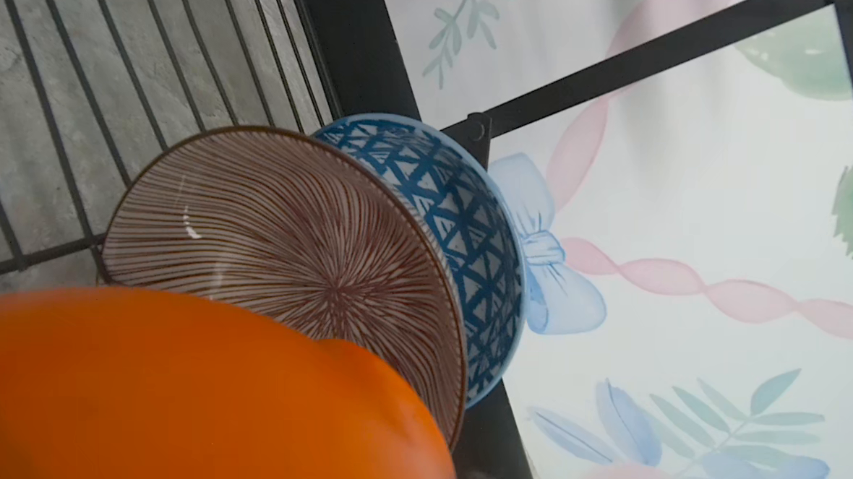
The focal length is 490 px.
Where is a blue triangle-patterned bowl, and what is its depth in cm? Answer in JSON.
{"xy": [474, 247], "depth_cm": 17.4}
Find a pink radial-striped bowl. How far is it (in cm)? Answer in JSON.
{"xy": [293, 240], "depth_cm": 17.3}
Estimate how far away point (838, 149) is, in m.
0.269
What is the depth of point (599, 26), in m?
0.282
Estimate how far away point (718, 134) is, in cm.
28.6
